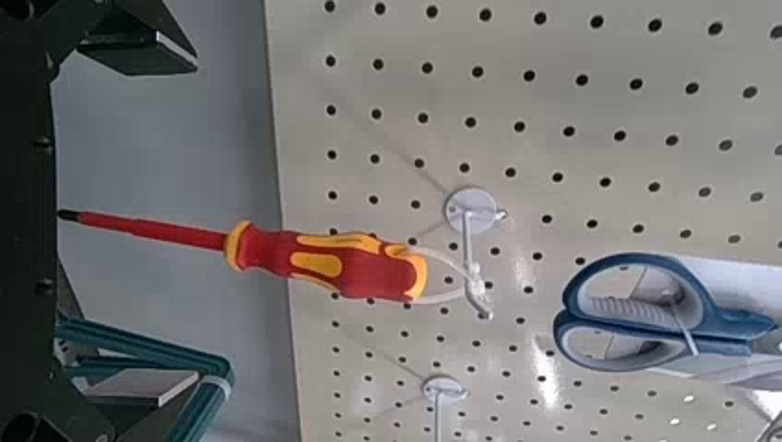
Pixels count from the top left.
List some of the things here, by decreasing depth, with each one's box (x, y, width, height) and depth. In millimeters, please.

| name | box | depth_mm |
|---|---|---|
| white metal hook | [422, 376, 46, 66] | 344 |
| white metal hook | [444, 188, 63, 132] | 263 |
| white pegboard | [267, 0, 515, 442] | 232 |
| red yellow screwdriver | [57, 210, 371, 92] | 186 |
| blue scissors | [553, 252, 225, 120] | 178 |

